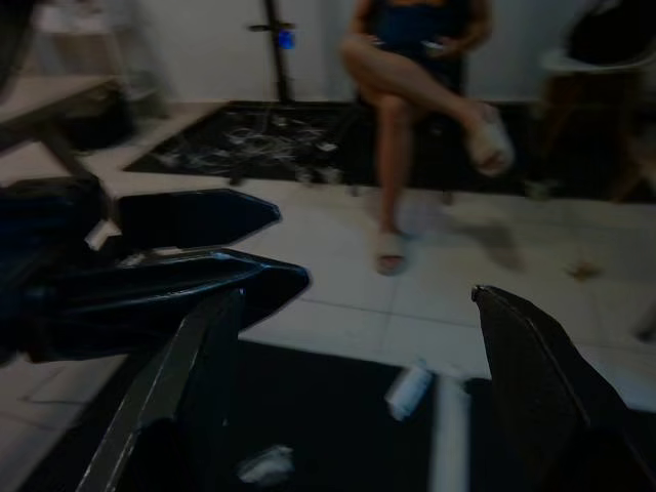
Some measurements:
- Which sits further from the lens, point column 401, row 95 or the small white roll at column 409, row 388?
= point column 401, row 95
- Which of point column 567, row 356 and point column 232, row 195 is the camera farther from?
= point column 232, row 195
- Can you tell how far point column 556, row 452 is from the camera in m? No need to be exact. Leave out the unit.
= 0.07
- Would you say point column 117, row 417 or point column 223, row 305 is farther from the camera?
= point column 223, row 305
- Quick sanity check: point column 231, row 341 more than 0.2 m out from the camera?
= no
- Say how far the small white roll at column 409, row 388 is from point column 231, row 341. In m, please. No need to be exact. Leave out the unit.
= 0.94
